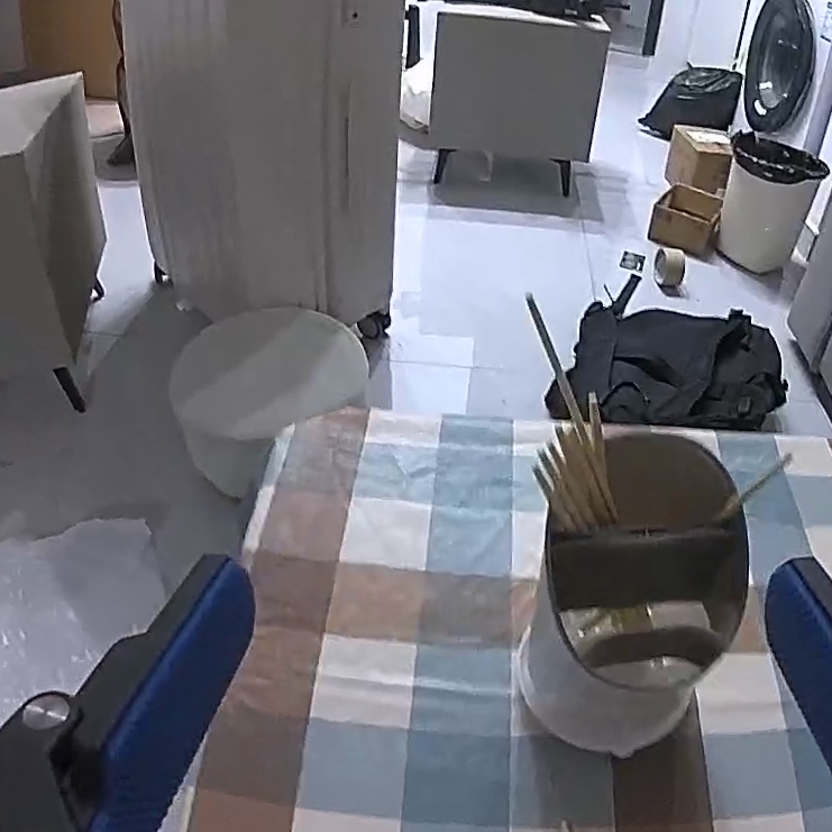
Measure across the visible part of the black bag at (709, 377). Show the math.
Actual size ≈ 37.7 cm
Edge pixels: (580, 334), (783, 403)
Apparent size = √((783 - 580)² + (403 - 334)²) = 214 px
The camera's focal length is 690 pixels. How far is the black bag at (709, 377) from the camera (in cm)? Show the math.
Distance from the camera = focal length × actual size / apparent size = 690 × 37.7 / 214 = 121.6 cm
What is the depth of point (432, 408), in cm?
113.6
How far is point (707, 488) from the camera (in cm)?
36.0
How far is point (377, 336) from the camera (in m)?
1.255
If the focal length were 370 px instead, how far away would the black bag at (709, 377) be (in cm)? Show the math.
Distance from the camera = focal length × actual size / apparent size = 370 × 37.7 / 214 = 65.2 cm
